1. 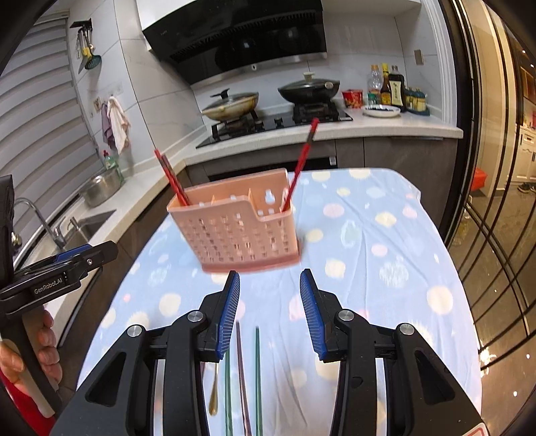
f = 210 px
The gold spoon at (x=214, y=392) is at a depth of 19.8 cm.
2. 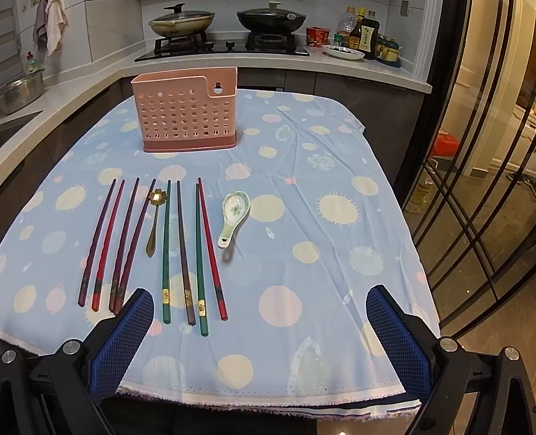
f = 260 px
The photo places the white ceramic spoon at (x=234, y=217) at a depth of 34.9 cm.
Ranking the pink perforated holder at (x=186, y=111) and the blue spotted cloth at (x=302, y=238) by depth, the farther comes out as the pink perforated holder.
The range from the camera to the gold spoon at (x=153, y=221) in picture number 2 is 34.0 cm.
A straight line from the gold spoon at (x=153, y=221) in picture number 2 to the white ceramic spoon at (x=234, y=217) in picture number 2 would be 11.3 cm long.
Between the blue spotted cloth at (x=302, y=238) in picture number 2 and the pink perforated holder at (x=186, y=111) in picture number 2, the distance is 29.2 cm.
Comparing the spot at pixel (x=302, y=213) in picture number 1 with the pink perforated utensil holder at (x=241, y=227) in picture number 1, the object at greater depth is the spot at pixel (x=302, y=213) in picture number 1.
